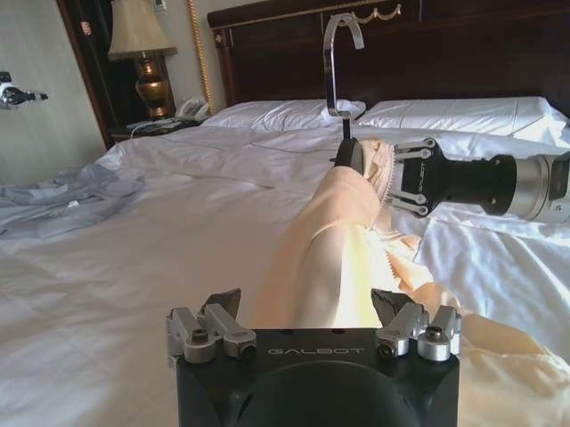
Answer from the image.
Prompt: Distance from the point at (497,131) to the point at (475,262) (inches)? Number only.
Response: 29.8

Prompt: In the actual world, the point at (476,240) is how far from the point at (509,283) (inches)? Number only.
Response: 4.8

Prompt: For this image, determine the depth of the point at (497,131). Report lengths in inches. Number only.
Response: 45.0

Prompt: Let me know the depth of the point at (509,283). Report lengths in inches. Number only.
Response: 21.2

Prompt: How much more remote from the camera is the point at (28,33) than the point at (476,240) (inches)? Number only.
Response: 84.7

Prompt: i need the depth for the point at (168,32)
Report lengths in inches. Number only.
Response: 94.0

